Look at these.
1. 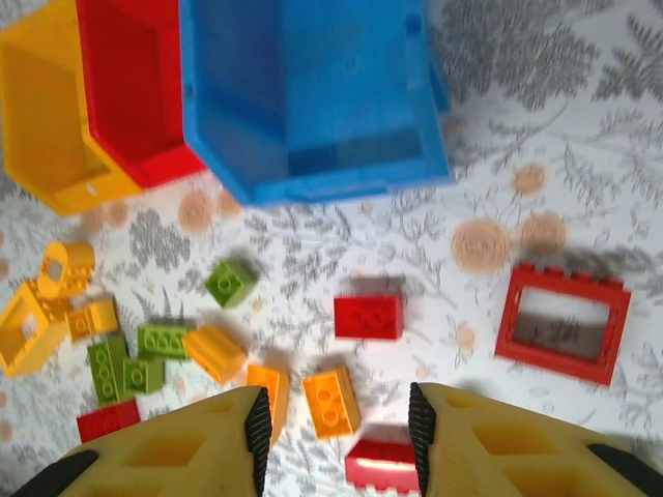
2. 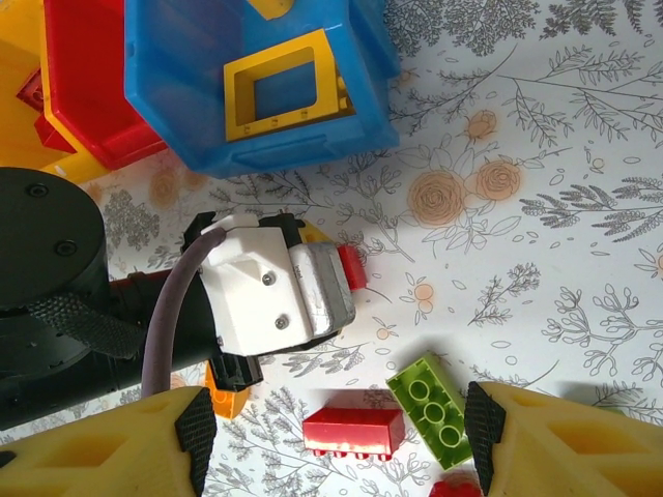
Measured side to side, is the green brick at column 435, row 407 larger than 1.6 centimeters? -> yes
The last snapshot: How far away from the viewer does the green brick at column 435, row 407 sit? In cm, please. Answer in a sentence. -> Looking through the camera, the green brick at column 435, row 407 is about 25.5 centimeters away.
